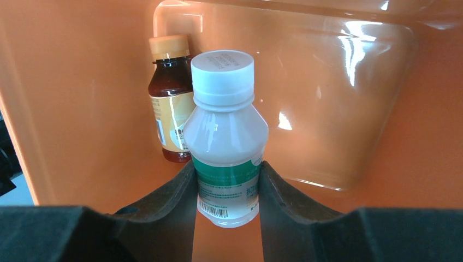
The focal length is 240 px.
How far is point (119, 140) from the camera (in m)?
0.194
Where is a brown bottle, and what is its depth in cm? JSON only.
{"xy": [171, 87], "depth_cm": 17.7}
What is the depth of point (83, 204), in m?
0.166
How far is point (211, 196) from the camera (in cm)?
12.9
